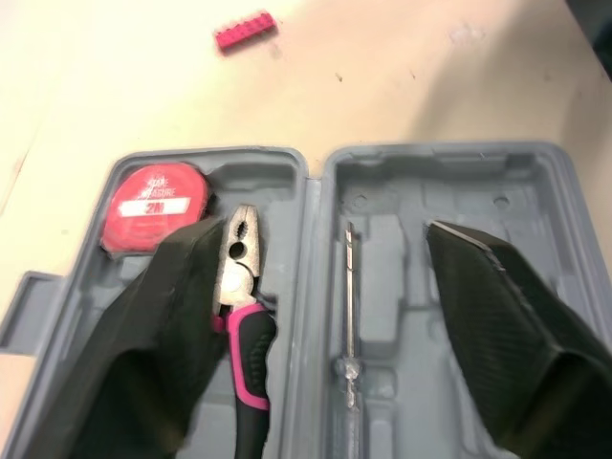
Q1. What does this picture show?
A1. An open grey plastic tool case on a pale surface holds a red tape measure, pliers and a thin metal tool, with dark gripper fingers reaching over it.

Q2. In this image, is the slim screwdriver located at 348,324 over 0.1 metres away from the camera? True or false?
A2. True

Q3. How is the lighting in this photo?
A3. It is bright, with the pale surface looking washed out towards the left.

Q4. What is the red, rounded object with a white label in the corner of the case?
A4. A tape measure

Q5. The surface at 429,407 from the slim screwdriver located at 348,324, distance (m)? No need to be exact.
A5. 0.05 metres

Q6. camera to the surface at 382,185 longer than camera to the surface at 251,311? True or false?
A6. True

